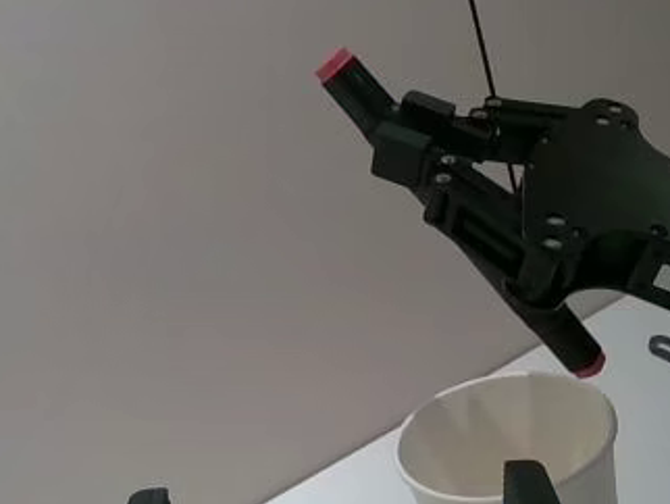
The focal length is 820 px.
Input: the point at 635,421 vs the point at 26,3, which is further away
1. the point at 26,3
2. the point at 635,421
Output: 2
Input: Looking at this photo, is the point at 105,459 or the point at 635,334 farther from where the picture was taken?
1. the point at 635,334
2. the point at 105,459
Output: 1
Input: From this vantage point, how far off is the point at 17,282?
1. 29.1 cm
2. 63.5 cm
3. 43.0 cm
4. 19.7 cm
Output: 3
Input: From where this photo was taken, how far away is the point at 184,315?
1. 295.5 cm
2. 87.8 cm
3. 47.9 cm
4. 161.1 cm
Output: 3
